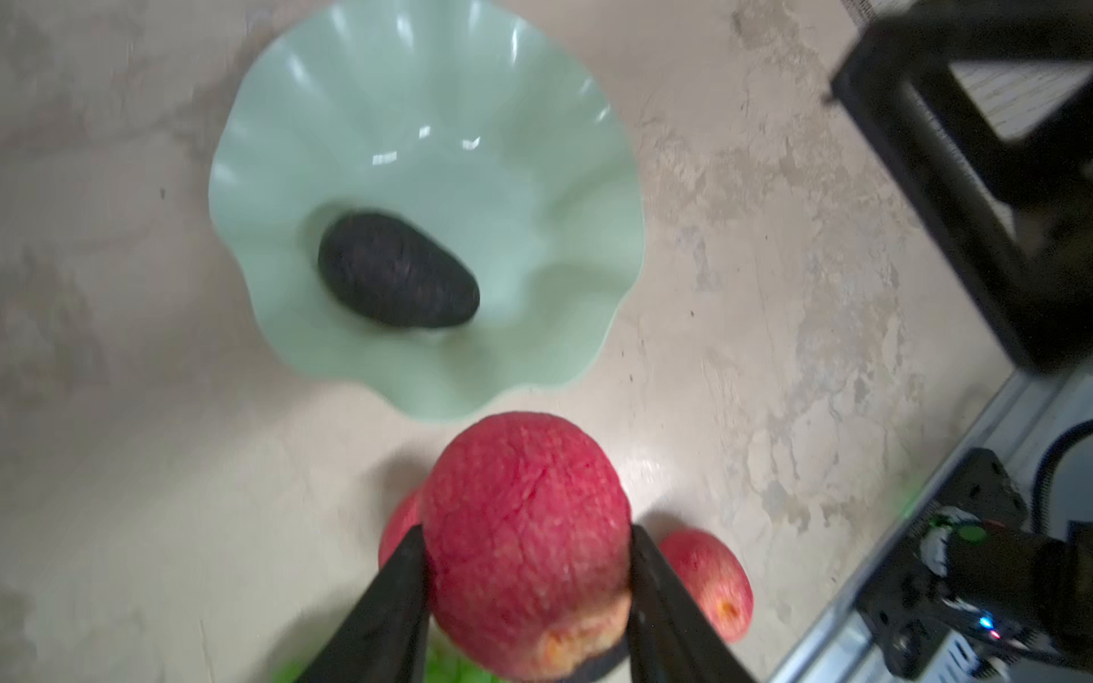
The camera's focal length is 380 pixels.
With the camera at the origin and axes x right, y down, z forward, what are the coordinates of the dark avocado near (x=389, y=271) in mm?
(-69, -27, 192)

